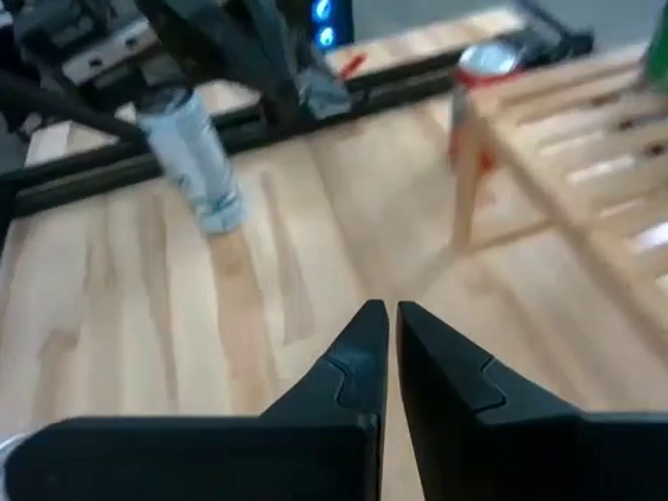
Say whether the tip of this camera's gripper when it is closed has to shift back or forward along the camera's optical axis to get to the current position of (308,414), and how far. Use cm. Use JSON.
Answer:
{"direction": "back", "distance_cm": 5.0}

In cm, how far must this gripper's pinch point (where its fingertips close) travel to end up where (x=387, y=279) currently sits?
32.6

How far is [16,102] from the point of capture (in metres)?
0.457

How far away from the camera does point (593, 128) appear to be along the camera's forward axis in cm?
27.8

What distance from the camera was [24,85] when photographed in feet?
1.486

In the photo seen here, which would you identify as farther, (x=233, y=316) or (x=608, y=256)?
(x=233, y=316)

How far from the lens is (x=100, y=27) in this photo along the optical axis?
8.65 inches

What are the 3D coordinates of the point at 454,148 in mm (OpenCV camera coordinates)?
(140, -119, 517)

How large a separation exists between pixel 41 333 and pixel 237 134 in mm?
309

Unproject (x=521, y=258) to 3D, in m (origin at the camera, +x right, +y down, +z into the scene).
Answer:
(0.180, 0.007, 0.424)

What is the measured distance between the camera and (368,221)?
0.482 meters

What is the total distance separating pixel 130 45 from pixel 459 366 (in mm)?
229

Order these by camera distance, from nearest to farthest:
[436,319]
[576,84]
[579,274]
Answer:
[436,319] < [576,84] < [579,274]

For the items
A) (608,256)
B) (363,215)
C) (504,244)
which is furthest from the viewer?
(363,215)

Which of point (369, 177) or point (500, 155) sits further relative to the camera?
point (369, 177)

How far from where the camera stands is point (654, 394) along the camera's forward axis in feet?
1.085

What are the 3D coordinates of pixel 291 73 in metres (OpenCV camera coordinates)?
(-0.017, -0.073, 0.187)

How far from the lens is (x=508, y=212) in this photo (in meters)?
0.461

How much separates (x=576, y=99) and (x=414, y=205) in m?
0.212

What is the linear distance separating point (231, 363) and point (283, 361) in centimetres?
4.6

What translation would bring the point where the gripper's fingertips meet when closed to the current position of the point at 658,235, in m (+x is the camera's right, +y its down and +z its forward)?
(0.156, -0.025, 0.120)

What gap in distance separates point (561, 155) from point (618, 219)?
2.18 inches

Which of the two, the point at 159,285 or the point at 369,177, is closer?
the point at 159,285

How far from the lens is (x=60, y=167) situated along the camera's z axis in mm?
591

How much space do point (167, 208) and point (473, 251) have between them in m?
0.350

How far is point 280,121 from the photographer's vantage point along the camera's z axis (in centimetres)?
58.3

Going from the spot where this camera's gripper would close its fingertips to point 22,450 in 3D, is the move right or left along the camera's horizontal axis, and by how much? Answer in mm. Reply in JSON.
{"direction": "left", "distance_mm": 40}
